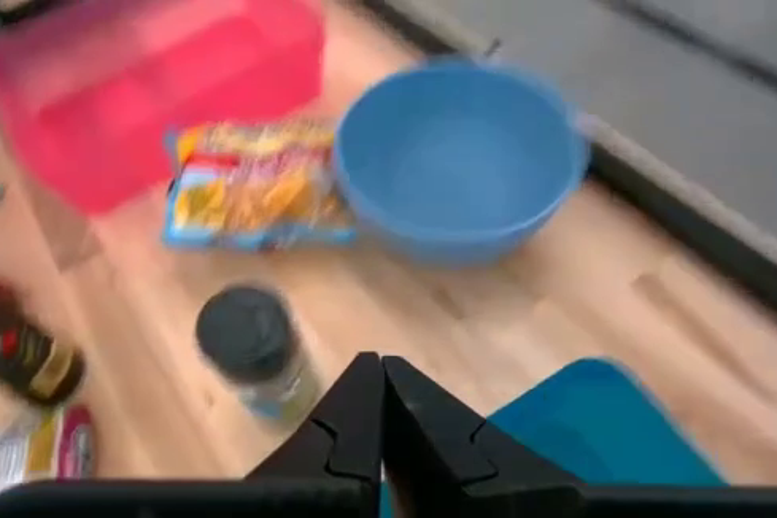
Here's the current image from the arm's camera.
(1) how far to the orange snack packet from the fingertips
In meters, please. Return JSON.
Solution: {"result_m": 0.268}
(2) Is the small black-lidded jar right of the gripper or left of it? Return JSON.
Solution: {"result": "left"}
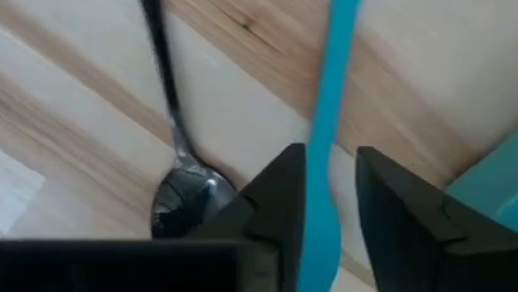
(3) how far to the metal spoon located at column 156, row 45 from the fingertips
In meters, please. Return JSON.
Solution: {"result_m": 0.080}
